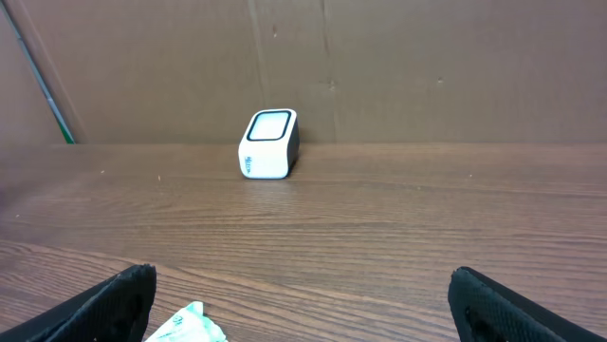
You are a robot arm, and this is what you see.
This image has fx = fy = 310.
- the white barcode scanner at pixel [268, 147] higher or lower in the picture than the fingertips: Higher
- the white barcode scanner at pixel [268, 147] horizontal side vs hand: Left
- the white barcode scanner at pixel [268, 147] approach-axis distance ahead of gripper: 0.415 m
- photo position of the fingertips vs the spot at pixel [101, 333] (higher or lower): Higher
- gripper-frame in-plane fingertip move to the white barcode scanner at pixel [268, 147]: Left 0.057 m and down 0.111 m
